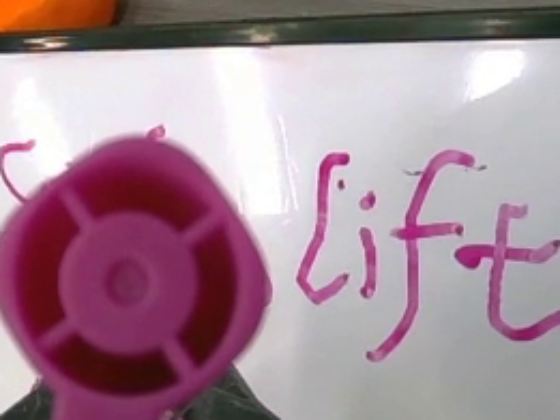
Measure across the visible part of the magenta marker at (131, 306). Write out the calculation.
Actual size: about 2.2 cm
Endpoints: (21, 347), (262, 258)
Size in pixels = sqrt((262 - 21)^2 + (347 - 258)^2) = 257 px
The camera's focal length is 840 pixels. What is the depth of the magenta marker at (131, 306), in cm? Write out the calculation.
Distance = focal length * actual size / size in pixels = 840 * 2.2 / 257 = 7.2 cm
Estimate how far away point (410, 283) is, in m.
0.183
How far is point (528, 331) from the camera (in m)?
0.171
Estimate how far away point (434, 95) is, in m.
0.168
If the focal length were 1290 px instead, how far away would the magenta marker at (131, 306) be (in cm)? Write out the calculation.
Distance = focal length * actual size / size in pixels = 1290 * 2.2 / 257 = 11.0 cm
